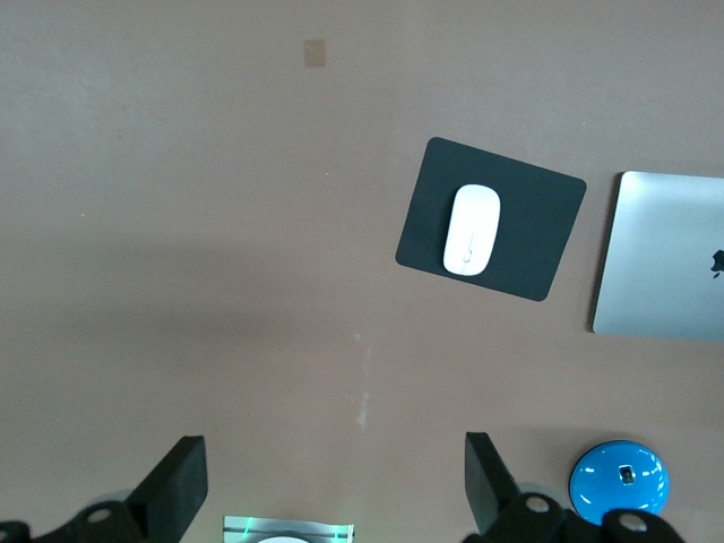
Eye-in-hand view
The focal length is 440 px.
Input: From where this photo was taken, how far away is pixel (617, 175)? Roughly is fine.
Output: 21 inches
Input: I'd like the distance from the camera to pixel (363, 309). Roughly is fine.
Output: 23 inches
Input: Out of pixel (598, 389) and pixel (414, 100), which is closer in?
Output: pixel (414, 100)
